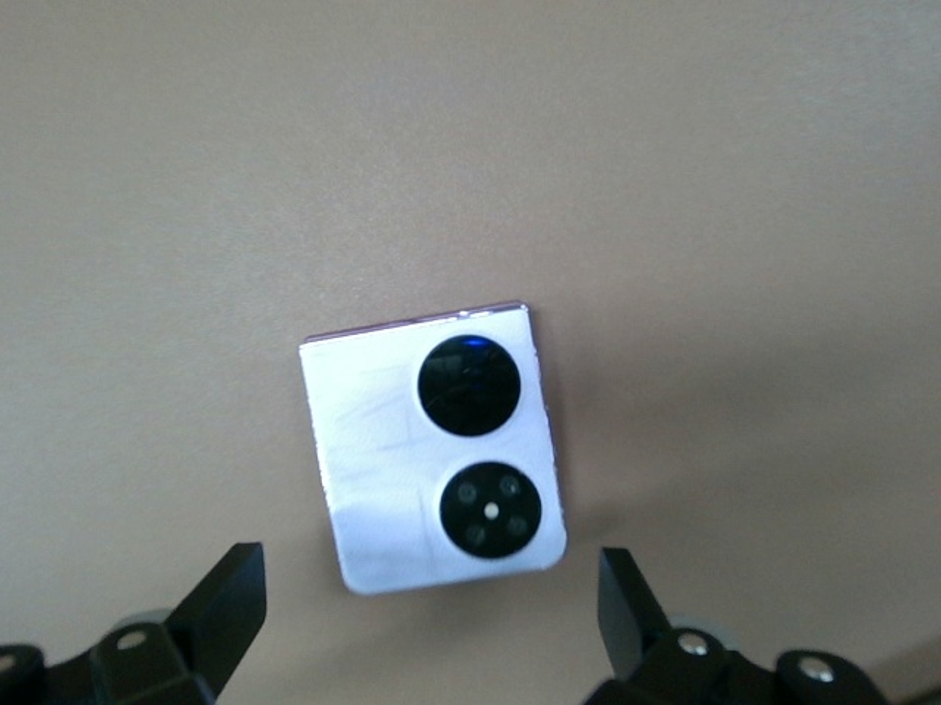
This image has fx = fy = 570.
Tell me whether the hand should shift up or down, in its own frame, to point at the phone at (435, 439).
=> up
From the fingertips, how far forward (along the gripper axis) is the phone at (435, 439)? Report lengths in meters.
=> 0.018 meters
